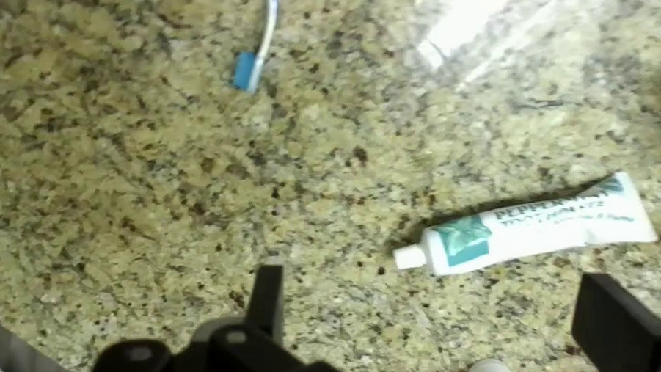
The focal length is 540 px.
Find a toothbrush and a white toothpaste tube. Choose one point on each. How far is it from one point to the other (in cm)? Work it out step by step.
Toothbrush: pixel (249, 67), depth ≈ 34.2 cm
White toothpaste tube: pixel (594, 218), depth ≈ 36.2 cm
Offset in the image plane ≈ 24.8 cm
Depth offset = 36.2 - 34.2 = 2.0 cm
Straight-line distance = √(offset in the image plane² + depth offset²) = √(24.8² + 2.0²) = 24.9 cm
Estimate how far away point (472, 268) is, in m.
0.373
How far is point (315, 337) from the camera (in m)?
0.437
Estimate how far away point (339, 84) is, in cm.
35.4
